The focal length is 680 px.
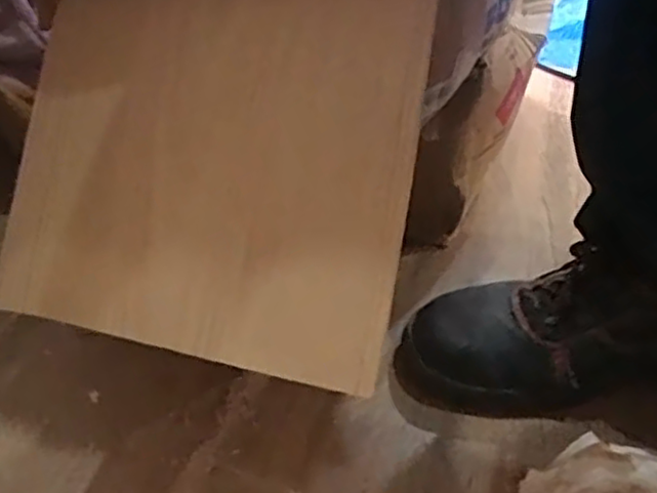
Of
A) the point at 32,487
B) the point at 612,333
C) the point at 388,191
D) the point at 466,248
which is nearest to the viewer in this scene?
the point at 388,191

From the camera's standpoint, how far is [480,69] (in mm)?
538

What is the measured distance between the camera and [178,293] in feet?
1.062

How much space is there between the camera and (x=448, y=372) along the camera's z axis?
52.0cm

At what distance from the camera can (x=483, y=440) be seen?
52.2cm

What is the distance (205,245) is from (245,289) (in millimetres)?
31

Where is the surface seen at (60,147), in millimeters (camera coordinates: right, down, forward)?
(-137, -51, 337)

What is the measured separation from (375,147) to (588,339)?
11.09 inches

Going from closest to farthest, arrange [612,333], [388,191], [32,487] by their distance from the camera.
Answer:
[388,191], [32,487], [612,333]

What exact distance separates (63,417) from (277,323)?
26.9 centimetres

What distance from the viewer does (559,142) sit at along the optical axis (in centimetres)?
81.5

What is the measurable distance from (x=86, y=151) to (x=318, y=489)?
28.3cm

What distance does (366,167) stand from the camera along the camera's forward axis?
1.008 ft

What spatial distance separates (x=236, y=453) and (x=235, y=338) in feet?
0.690

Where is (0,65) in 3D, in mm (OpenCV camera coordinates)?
(-367, -203, 725)

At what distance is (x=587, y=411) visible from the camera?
1.800 feet

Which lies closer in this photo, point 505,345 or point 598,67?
point 598,67

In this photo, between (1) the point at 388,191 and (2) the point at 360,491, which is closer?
(1) the point at 388,191

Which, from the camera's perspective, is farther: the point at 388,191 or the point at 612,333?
the point at 612,333

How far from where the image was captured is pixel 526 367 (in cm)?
51.6

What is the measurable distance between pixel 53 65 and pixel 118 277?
117mm

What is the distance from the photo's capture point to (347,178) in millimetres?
309

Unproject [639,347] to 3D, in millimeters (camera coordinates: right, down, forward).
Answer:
(217, 70, 513)
